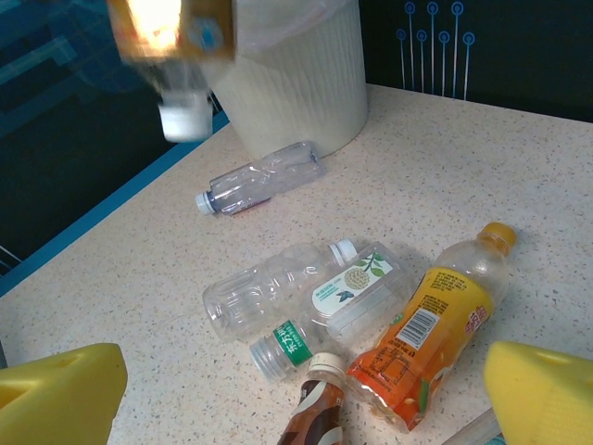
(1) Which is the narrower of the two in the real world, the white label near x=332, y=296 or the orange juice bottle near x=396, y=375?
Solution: white label
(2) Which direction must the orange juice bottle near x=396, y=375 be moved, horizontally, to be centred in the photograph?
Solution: left
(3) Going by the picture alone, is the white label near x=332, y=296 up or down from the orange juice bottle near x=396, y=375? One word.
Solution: up
